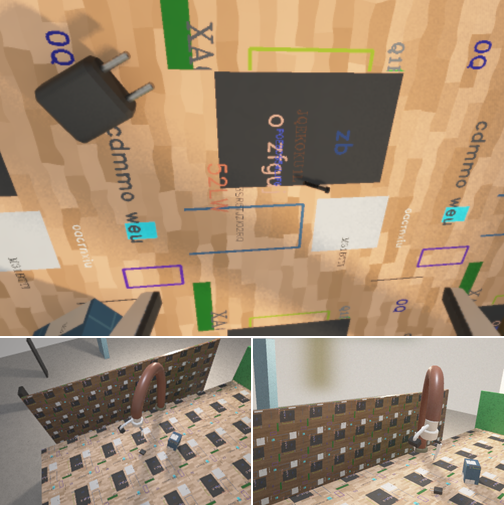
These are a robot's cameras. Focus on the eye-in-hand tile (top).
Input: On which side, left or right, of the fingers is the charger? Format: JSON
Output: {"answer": "left"}
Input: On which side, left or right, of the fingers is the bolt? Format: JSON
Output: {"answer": "right"}
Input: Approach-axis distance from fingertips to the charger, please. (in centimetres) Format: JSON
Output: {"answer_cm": 9.5}
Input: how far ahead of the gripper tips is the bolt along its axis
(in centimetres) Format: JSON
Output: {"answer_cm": 13.3}
